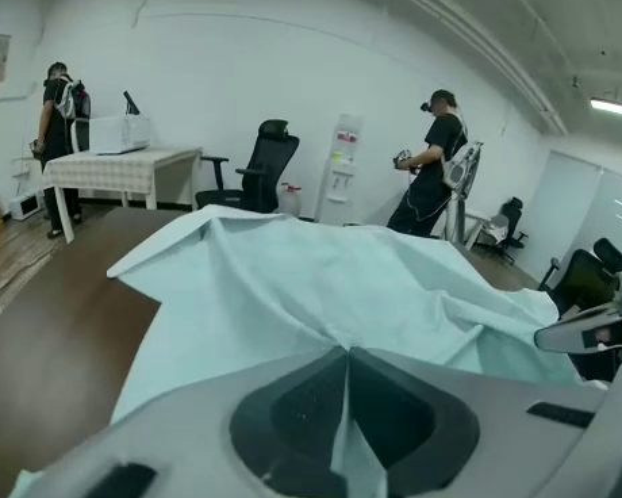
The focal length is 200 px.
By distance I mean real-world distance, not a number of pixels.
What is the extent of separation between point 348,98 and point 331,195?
1058 mm

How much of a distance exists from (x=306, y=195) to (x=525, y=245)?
4112mm

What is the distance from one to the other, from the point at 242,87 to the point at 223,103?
0.790ft

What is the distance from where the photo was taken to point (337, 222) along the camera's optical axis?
2.268 meters

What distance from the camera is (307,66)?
5.369ft

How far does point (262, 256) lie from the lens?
1.359ft

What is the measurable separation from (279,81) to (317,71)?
1.280 feet

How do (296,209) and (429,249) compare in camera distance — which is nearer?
(429,249)

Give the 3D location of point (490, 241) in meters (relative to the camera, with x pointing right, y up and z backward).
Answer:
(3.391, 0.140, -3.014)

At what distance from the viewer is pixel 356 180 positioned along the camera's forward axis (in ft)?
7.466

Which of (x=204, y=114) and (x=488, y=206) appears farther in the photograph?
(x=488, y=206)

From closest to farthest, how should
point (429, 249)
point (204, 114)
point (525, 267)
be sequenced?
point (429, 249) → point (204, 114) → point (525, 267)

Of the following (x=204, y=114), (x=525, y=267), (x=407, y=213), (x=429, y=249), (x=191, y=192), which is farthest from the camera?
(x=525, y=267)

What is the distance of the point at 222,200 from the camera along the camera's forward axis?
1.515 m

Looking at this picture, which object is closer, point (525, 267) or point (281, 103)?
point (281, 103)

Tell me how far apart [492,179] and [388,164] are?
2032mm

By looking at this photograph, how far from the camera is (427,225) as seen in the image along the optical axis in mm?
1415

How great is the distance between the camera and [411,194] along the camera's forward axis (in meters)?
1.370

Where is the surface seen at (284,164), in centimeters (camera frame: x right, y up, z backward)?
(-21.4, 64.9, -152.4)

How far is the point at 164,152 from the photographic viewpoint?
1.395 m

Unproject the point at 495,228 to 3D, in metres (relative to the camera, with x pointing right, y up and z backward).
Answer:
(3.017, 0.351, -2.551)

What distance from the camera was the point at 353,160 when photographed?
2159 millimetres

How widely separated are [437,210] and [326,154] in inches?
52.23
